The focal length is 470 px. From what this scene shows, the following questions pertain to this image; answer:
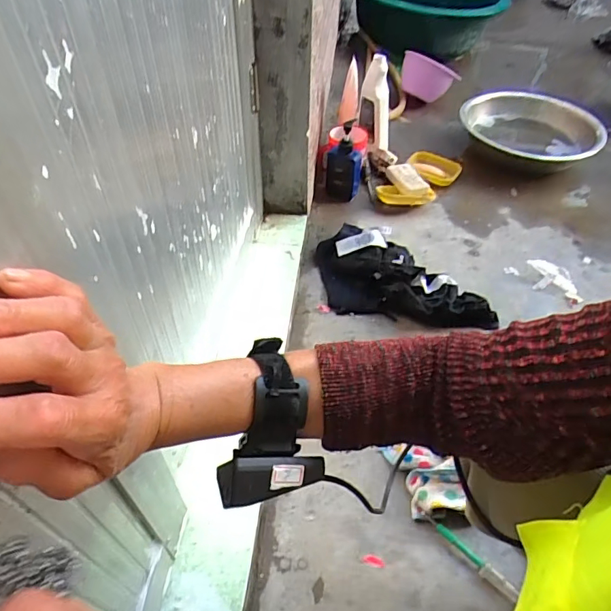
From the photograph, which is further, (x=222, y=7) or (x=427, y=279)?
(x=427, y=279)

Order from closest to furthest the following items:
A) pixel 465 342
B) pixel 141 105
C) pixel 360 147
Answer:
pixel 465 342, pixel 141 105, pixel 360 147

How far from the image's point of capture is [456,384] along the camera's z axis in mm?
309

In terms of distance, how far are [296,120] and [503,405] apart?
66.0cm

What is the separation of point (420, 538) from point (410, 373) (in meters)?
0.368

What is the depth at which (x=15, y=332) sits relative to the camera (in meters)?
0.190

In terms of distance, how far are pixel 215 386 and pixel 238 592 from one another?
0.341m

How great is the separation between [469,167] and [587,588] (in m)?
0.985

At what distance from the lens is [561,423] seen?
0.892 ft

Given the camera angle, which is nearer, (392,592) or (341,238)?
(392,592)

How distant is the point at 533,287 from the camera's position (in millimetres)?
888

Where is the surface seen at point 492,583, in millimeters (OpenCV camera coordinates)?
(218, 324, 551)

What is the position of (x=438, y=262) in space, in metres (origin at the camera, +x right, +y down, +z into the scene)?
(0.259, -0.083, 0.921)

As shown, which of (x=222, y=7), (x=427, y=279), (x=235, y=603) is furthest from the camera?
(x=427, y=279)

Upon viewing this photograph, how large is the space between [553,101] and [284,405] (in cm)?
130.5

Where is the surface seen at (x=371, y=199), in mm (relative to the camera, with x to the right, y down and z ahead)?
(148, -235, 1051)

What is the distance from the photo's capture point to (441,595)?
0.545 meters

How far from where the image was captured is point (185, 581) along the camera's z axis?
1.704 feet

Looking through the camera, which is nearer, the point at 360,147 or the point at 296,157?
the point at 296,157

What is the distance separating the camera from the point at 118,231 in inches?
14.69

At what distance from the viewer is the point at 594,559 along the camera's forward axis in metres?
0.240

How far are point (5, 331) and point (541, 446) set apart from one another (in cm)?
28.9

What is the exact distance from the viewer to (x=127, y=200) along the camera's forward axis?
0.382m
